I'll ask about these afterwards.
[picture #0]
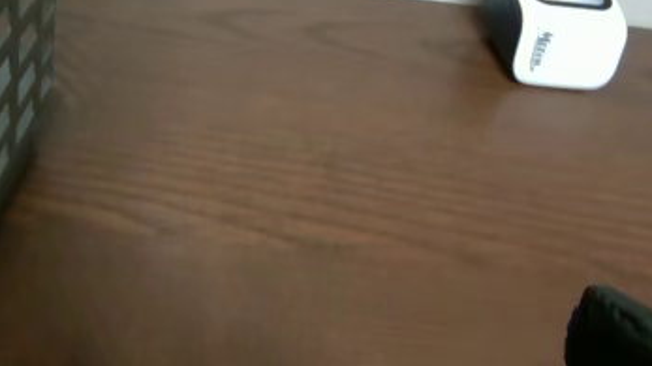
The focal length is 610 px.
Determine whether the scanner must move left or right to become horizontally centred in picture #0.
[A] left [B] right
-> [A] left
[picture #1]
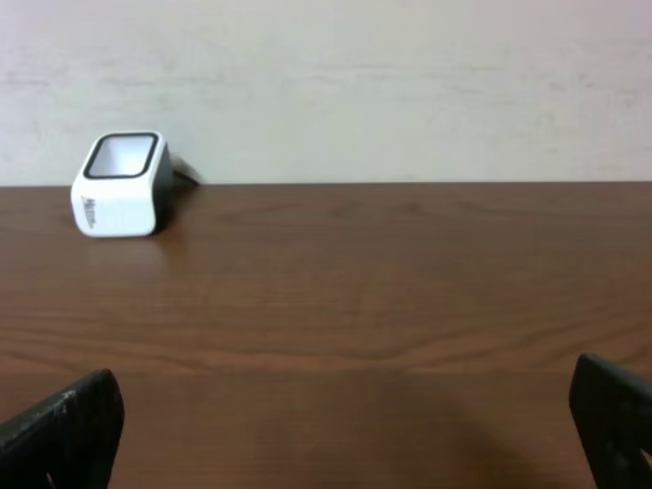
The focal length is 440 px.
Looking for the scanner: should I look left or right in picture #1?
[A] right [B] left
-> [B] left
